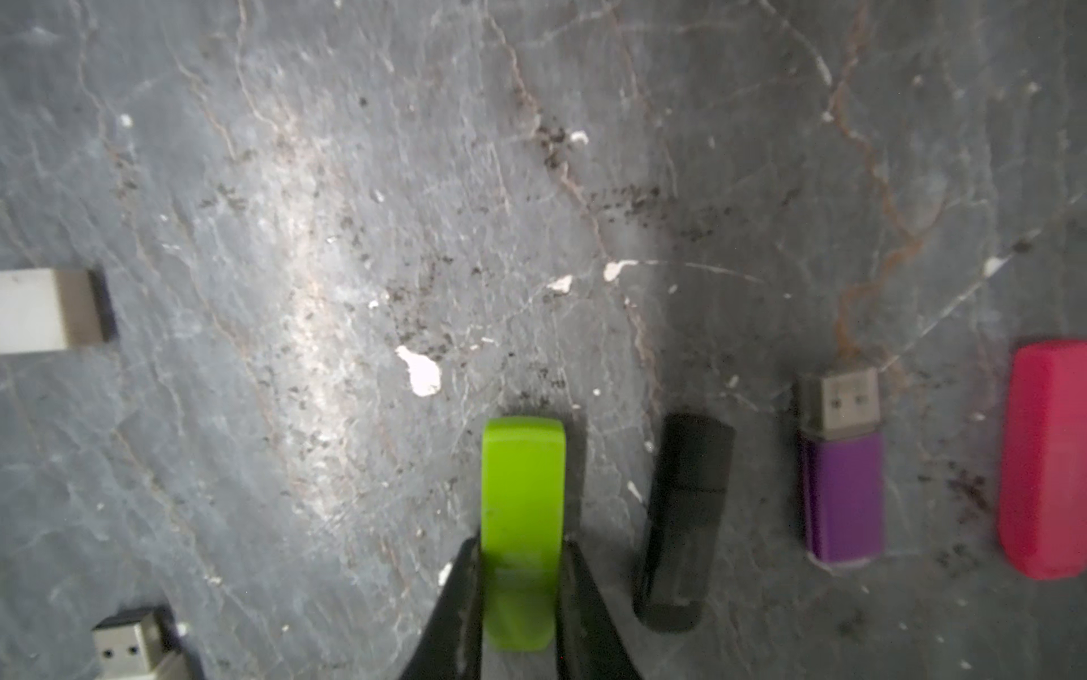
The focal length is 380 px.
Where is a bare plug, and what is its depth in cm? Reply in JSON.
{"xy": [844, 494], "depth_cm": 9.3}
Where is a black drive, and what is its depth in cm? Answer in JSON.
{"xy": [684, 513], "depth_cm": 9.1}
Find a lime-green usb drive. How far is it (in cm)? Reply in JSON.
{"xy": [522, 500], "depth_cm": 8.6}
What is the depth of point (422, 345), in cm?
9.1
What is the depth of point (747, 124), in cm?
8.6
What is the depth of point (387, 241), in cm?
8.7
